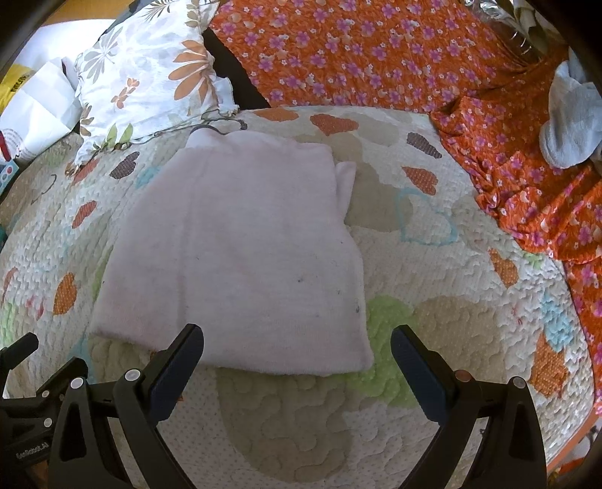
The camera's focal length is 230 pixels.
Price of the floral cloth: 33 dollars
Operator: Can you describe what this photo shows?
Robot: A pale pink piece of fabric lies on a quilted cover with colourful printed shapes, in front of a black gripper. Behind it are a white pillow with a leaf pattern and a bright orange floral cloth. Some other items, including a white bag-like object, are at the edges.
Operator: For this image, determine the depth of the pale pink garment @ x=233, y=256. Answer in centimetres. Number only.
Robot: 16.1
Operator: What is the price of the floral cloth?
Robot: The floral cloth costs 33 dollars.
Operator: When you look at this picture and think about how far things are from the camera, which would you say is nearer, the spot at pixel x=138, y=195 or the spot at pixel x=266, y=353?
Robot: spot at pixel x=266, y=353
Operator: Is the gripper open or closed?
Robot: It is open.
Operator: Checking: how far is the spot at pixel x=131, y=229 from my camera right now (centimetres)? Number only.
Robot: 15.9
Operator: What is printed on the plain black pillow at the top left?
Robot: The pillow is white with a leaf pattern, not plain black.
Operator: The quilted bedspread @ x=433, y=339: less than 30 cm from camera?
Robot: yes
